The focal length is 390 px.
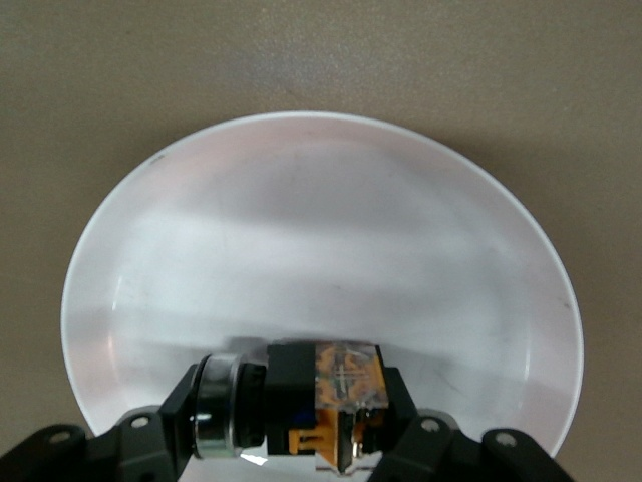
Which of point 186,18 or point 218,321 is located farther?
point 218,321

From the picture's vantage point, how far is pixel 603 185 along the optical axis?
12.7 cm

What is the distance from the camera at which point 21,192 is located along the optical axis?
0.150m

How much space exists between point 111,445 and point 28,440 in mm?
22

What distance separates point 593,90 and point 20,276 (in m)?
0.225

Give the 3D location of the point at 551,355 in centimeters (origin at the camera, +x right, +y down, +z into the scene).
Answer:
(7.8, 3.9, 13.2)

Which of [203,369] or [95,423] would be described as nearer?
[203,369]

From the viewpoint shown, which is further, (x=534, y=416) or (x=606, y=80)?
(x=534, y=416)

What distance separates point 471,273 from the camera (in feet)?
0.452

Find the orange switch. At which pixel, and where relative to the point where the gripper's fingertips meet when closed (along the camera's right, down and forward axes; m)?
[324, 399], offset (0.011, -0.009, -0.039)

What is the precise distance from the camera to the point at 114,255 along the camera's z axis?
143 millimetres

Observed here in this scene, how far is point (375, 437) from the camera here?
12.5 centimetres

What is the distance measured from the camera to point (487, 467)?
10.0 centimetres

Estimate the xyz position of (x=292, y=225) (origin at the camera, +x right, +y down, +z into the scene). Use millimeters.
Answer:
(-11, -6, 141)

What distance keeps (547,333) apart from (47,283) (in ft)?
0.640

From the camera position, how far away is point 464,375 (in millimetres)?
152

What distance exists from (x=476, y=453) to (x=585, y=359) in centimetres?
7.3

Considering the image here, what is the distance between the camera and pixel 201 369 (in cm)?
13.6
